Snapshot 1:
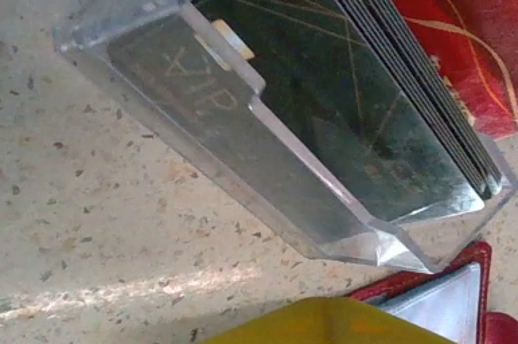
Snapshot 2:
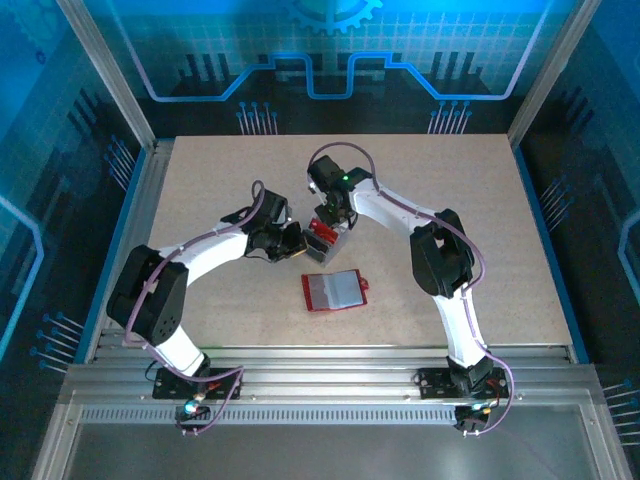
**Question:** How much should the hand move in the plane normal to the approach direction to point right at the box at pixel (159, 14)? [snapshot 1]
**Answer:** 3.1 centimeters left and 4.9 centimeters up should do it.

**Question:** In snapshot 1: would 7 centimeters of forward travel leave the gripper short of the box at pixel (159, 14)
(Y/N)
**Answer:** N

